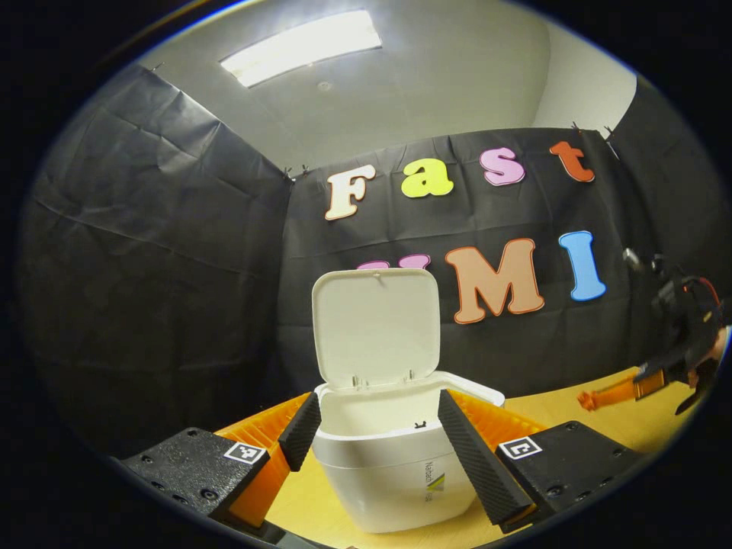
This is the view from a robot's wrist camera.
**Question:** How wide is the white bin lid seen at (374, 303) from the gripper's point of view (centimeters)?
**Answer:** approximately 19.0 cm

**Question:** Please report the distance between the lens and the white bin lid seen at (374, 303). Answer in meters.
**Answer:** approximately 0.342 m

